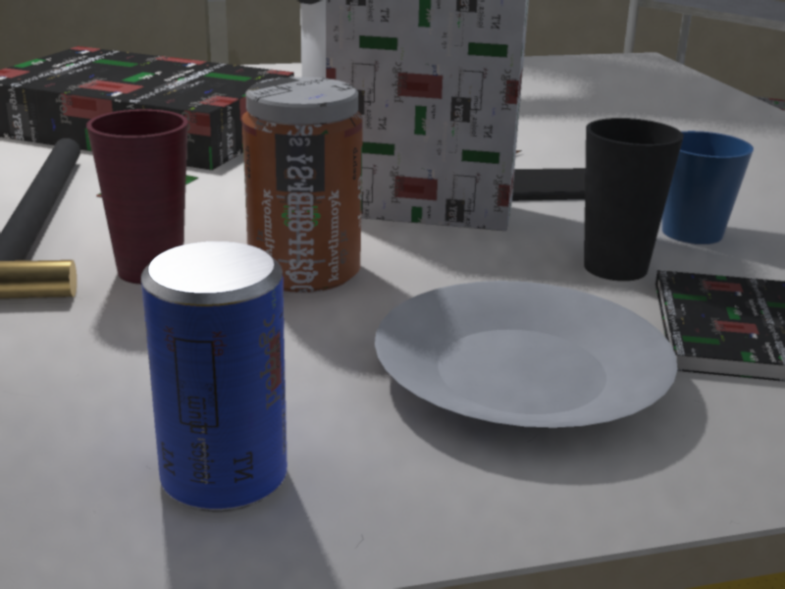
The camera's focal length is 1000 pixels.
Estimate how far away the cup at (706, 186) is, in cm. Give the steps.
True size ≈ 9.9 cm
Opposite edges: (693, 243), (719, 133)
Size in the image = √((719 - 693)² + (243 - 133)²) = 113 px
Distance from the camera = focal length · true size / size in the image = 1000 · 9.9 / 113 = 87.6 cm
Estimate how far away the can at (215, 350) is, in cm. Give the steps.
True size ≈ 13.2 cm
Opposite edges: (209, 243), (224, 510)
Size in the image = √((224 - 209)² + (510 - 243)²) = 267 px
Distance from the camera = focal length · true size / size in the image = 1000 · 13.2 / 267 = 49.4 cm
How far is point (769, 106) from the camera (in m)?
1.237
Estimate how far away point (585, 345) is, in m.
0.655
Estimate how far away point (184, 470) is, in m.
0.486
